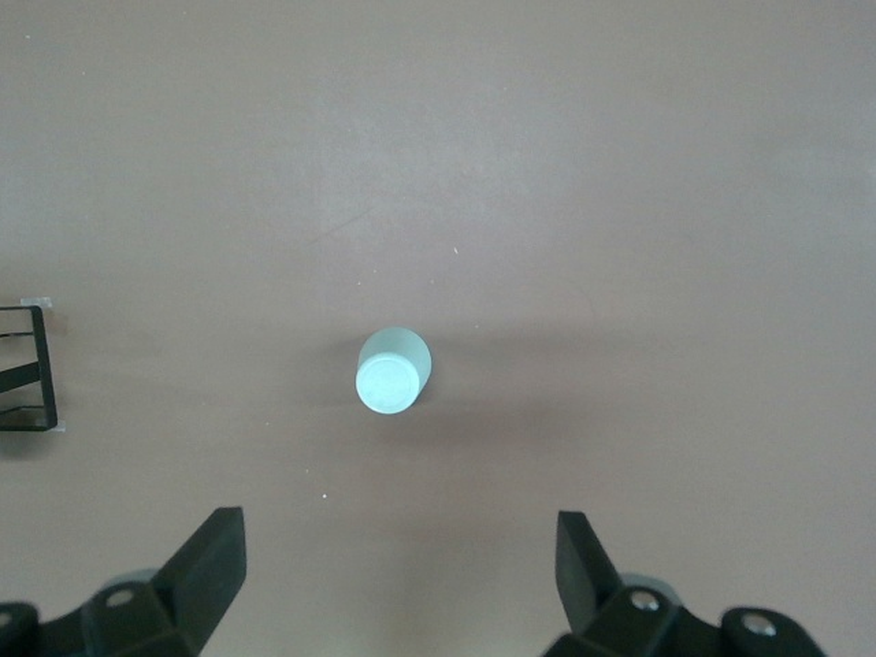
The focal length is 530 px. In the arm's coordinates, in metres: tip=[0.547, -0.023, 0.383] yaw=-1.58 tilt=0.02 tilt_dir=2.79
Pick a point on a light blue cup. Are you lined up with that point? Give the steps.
Light blue cup: at (393, 372)
Going straight down, the gripper lands at: (429, 338)
Offset right in the image ≈ -0.030 m
Offset up in the image ≈ -0.017 m
Image right, in the arm's axes = (cos(yaw), sin(yaw)) = (cos(-1.58), sin(-1.58)) = (-0.009, -1.000)
Image up, in the arm's axes = (-sin(yaw), cos(yaw)) = (1.000, -0.009)
Move = offset right × image right + offset up × image up = -0.030 × (-0.009, -1.000) + (-0.017) × (1.000, -0.009) = (-0.017, 0.030) m
New position = tip + move = (0.547, -0.023) + (-0.017, 0.030) = (0.530, 0.007) m
Distance to move = √((-0.017)² + 0.030²) = 0.034 m
Lined up (within 0.02 m)? 0.034 ≥ 0.02, so no
